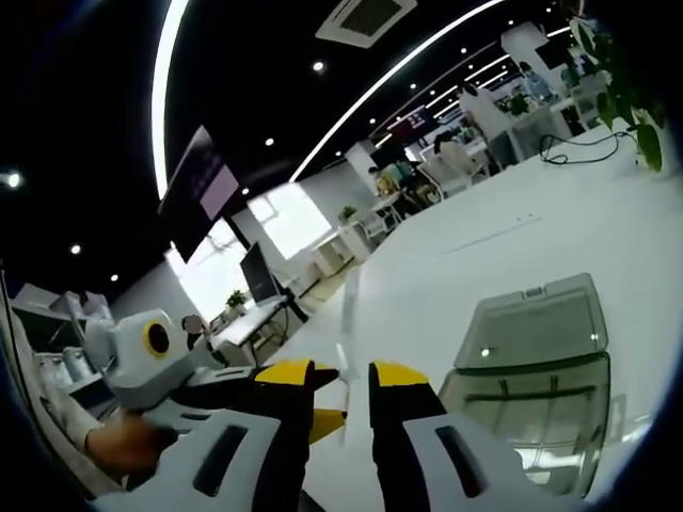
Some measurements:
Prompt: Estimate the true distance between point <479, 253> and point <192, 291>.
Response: Approximately 4.7 metres

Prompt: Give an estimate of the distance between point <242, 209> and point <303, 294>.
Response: Approximately 2.4 metres

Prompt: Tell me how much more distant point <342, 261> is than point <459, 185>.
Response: Approximately 3.0 metres

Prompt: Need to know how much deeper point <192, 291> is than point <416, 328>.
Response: Approximately 3.4 metres

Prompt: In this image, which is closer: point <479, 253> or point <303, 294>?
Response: Point <479, 253>

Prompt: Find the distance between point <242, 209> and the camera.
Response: Approximately 4.8 metres

